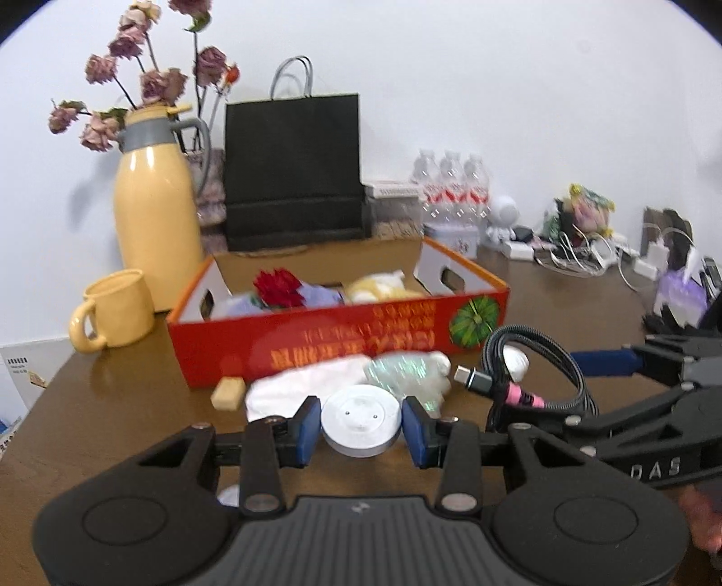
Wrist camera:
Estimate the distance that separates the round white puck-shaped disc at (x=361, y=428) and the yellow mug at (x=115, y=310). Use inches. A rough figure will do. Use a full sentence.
The yellow mug at (x=115, y=310) lies at a distance from the round white puck-shaped disc at (x=361, y=428) of about 15 in.
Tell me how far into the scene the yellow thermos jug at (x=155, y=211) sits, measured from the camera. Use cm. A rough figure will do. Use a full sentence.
Looking through the camera, the yellow thermos jug at (x=155, y=211) is about 39 cm away.
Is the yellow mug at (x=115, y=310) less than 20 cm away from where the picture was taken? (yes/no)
no
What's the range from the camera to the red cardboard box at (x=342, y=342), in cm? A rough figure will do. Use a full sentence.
Seen from the camera, the red cardboard box at (x=342, y=342) lies at a depth of 30 cm.
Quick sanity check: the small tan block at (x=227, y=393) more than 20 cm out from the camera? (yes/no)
yes
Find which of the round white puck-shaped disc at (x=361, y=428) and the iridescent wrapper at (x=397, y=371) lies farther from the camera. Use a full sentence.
In terms of distance to the camera, between the round white puck-shaped disc at (x=361, y=428) and the iridescent wrapper at (x=397, y=371) the larger belongs to the iridescent wrapper.
